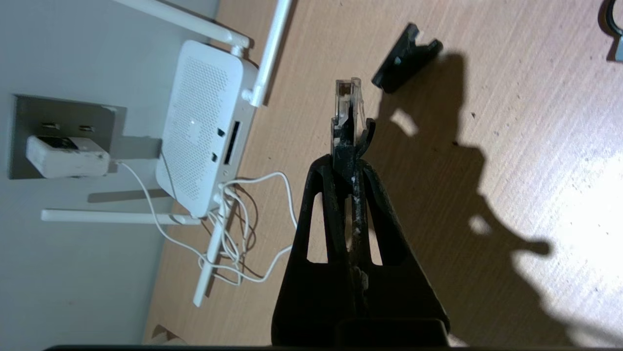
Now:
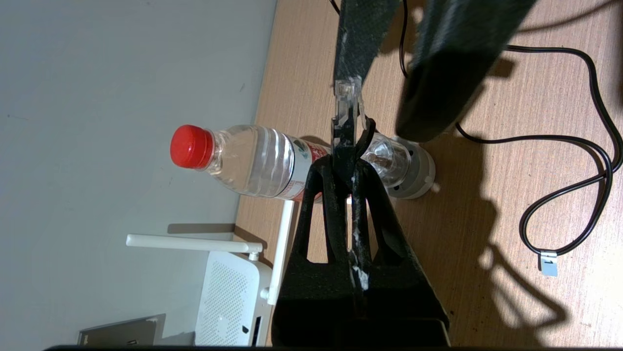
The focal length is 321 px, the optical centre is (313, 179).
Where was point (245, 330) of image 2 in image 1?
[221, 133]
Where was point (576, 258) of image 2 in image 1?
out of view
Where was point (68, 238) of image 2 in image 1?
out of view
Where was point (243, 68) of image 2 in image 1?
out of view
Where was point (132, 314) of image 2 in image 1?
[84, 96]
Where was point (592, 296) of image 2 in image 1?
out of view
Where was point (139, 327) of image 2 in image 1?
[94, 112]
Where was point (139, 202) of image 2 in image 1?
out of view
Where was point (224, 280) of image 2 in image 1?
[199, 78]
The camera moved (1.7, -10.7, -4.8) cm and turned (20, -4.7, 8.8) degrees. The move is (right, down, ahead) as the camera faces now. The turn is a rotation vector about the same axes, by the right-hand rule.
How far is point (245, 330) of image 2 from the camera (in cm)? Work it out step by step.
Same point in image 1: (221, 133)
Lens distortion: small
With the camera's turn undone = (221, 133) rotated by (-20, 4.7, -8.8) degrees = (250, 258)
Parallax in y = 258 - 330 = -72 px
Pixels from centre = 258 - 179 = 79 px
Depth = (focal length · move down - pixels from centre · move ahead) / parallax = (321 · (-10.7) - 79 · (-4.8)) / (-72) = (-3434.7 - (-379.2)) / (-72) = -3055.5 / (-72) = 42.4 cm
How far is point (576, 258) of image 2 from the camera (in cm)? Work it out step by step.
Same point in image 1: out of view, so can't triangulate
Depth ≈ 24.5 cm
